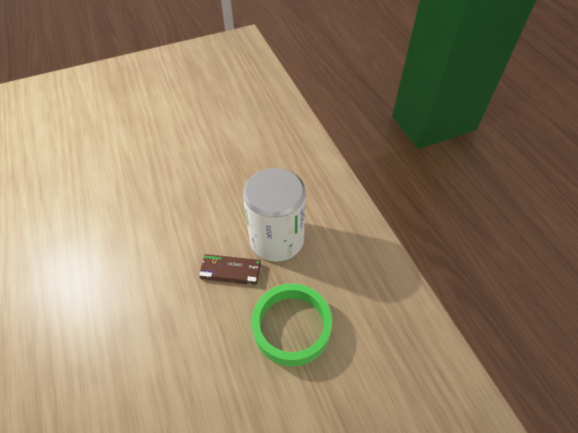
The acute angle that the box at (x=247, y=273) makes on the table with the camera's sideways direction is 7°.
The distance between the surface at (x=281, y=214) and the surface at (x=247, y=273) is 0.108 m.
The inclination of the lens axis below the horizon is 54°.
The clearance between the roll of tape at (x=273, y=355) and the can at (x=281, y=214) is 0.043 m.
